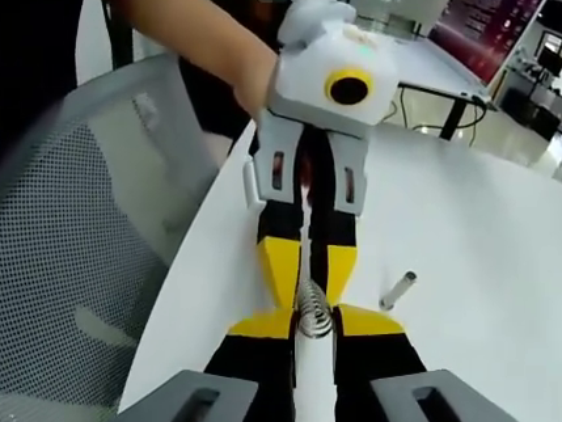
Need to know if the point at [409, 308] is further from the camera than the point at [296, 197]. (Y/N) Y
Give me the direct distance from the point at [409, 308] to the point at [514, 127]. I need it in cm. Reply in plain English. I'd say 469.6 cm.
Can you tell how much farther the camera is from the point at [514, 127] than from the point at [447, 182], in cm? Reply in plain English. Estimated 265.4 cm.
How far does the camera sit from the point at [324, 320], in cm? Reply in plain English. Around 12.0 cm.
